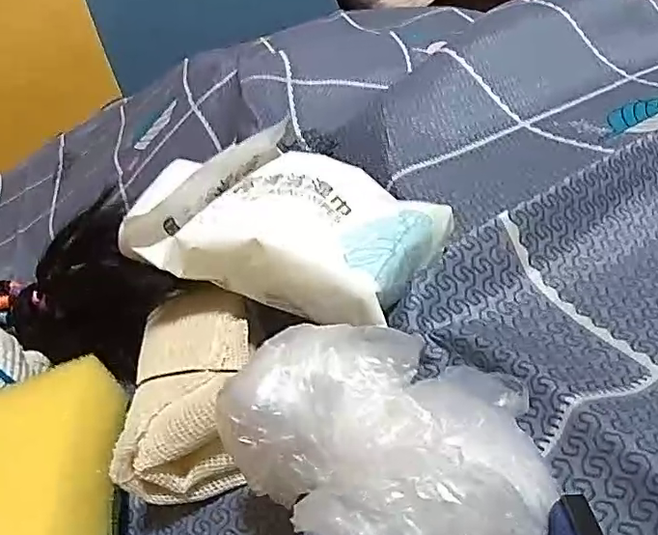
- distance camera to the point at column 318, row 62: 18.8 in
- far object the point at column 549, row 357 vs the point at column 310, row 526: the point at column 549, row 357
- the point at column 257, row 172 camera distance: 8.9 in
